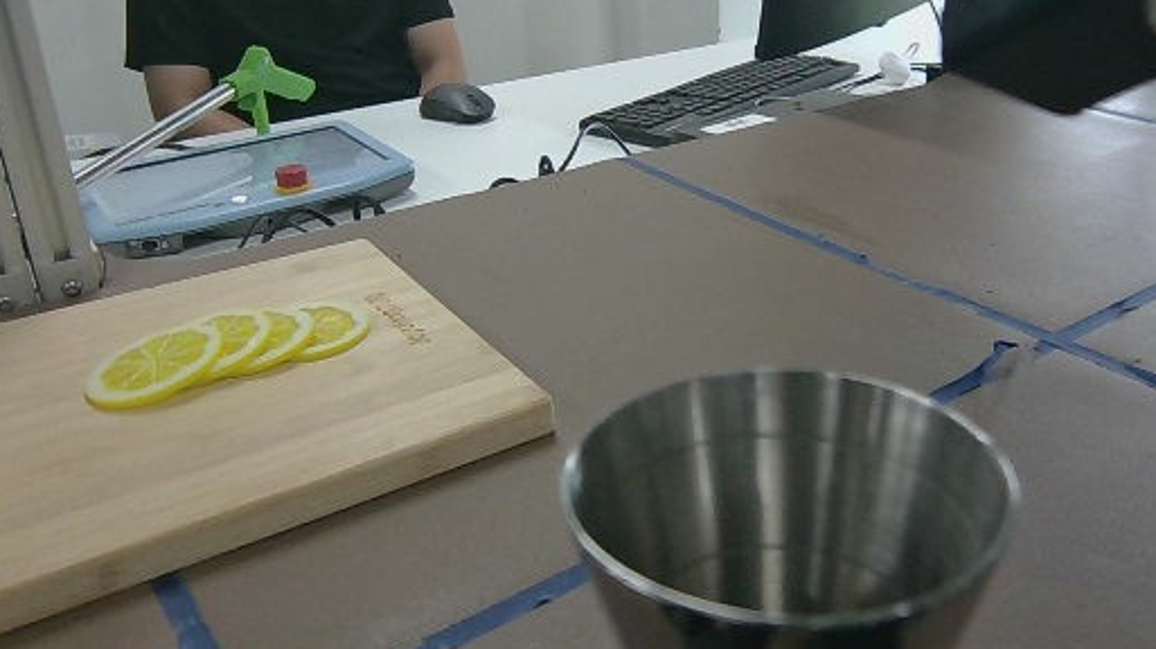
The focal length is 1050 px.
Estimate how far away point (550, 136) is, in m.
1.242
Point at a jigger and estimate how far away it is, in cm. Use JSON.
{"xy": [789, 535], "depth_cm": 22.0}
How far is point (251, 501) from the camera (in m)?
0.387
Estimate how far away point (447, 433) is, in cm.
42.7
